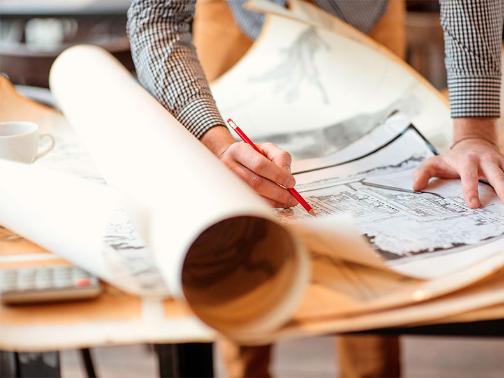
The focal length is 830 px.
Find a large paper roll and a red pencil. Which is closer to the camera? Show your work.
Large paper roll: pixel (182, 198), depth: about 92.0 cm
Red pencil: pixel (256, 149), depth: about 119.4 cm
Depths: 92.0 < 119.4
Answer: large paper roll
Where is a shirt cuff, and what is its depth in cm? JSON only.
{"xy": [475, 97], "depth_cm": 137.4}
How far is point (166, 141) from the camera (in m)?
1.050
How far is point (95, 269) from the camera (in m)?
0.987
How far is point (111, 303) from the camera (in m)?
0.955
